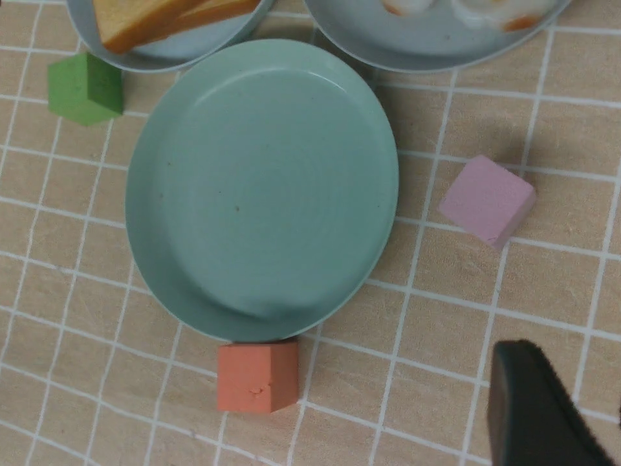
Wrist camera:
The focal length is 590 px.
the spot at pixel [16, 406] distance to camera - 434 mm
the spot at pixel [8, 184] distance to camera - 467 mm
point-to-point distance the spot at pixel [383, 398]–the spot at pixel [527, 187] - 141 mm
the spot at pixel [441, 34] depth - 340 mm
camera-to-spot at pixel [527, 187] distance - 280 mm
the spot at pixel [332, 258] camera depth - 350 mm
